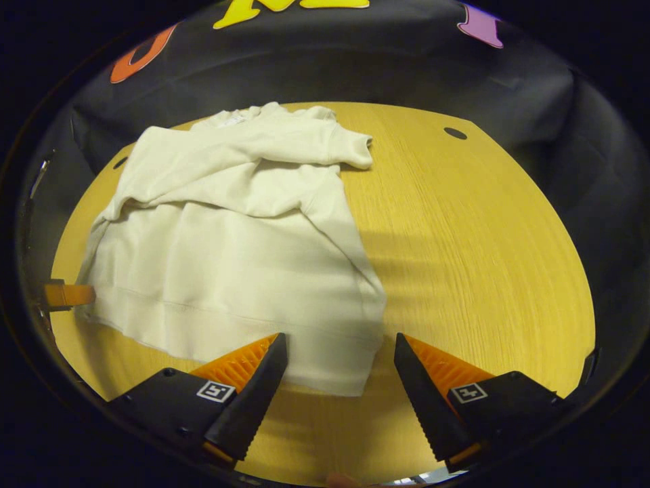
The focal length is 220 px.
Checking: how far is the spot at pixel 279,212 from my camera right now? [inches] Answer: The depth of the spot at pixel 279,212 is 8.5 in.
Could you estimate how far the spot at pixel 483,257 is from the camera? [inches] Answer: The image puts the spot at pixel 483,257 at a depth of 7.7 in.
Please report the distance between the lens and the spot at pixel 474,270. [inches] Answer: The image puts the spot at pixel 474,270 at a depth of 7.4 in.
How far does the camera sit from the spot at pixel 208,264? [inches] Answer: The distance between the lens and the spot at pixel 208,264 is 7.2 in.
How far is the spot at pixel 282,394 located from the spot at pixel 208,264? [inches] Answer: The spot at pixel 282,394 and the spot at pixel 208,264 are 5.6 in apart.
